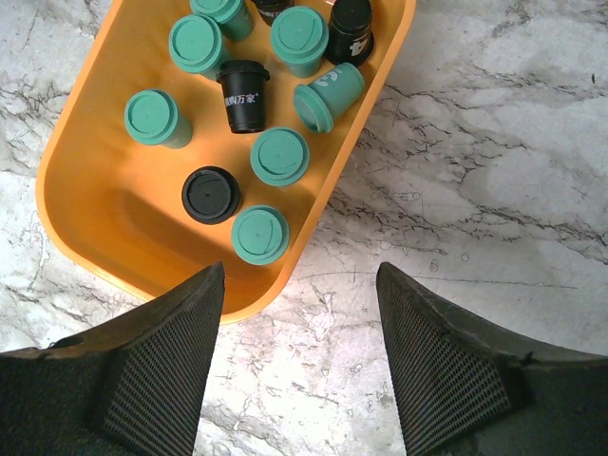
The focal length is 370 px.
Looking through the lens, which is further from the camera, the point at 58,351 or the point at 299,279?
the point at 299,279

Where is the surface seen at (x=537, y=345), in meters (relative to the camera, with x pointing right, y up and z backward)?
(0.045, -0.022, -0.071)

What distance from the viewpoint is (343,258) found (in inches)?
10.47

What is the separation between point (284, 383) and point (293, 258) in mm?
116

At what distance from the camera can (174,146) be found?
0.872 ft

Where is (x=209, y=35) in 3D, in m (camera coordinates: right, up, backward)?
(-0.060, 0.121, -0.230)

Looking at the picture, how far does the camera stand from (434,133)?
0.856 ft

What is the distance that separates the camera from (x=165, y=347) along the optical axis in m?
0.09

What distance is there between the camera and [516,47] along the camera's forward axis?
256 millimetres

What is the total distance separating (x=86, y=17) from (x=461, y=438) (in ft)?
1.19

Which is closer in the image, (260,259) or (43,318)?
(260,259)

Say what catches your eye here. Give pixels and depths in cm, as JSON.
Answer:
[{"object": "basket", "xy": [104, 209], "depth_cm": 26.4}]

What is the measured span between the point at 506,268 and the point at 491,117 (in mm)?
105

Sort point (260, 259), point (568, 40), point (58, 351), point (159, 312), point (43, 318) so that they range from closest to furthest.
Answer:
point (58, 351), point (159, 312), point (260, 259), point (568, 40), point (43, 318)

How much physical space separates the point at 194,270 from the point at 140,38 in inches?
6.18

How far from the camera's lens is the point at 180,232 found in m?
0.27

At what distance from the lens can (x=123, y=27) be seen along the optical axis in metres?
0.22

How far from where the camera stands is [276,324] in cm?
27.0
